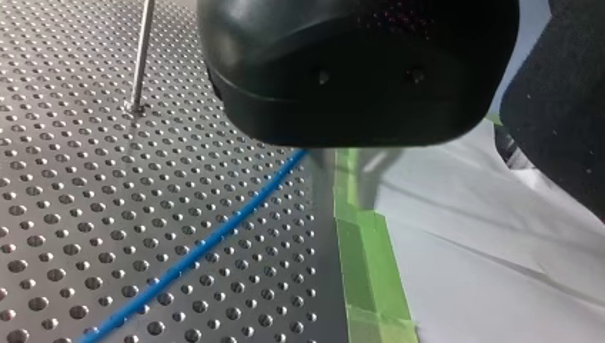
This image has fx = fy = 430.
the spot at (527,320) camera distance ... 36.0 cm
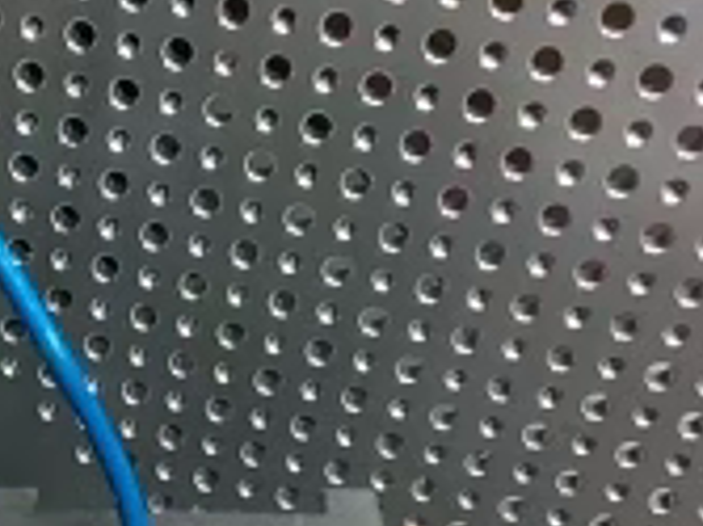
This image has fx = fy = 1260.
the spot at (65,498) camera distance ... 42.7 cm
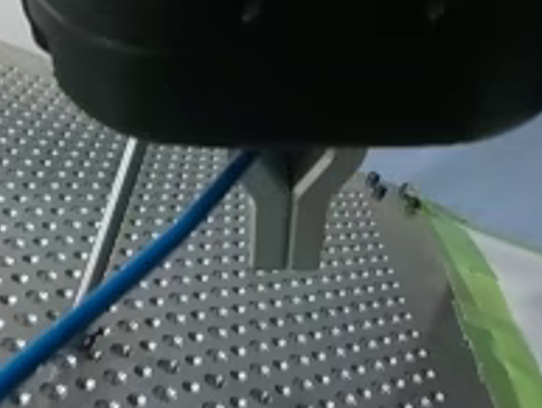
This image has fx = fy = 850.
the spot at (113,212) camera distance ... 31.3 cm
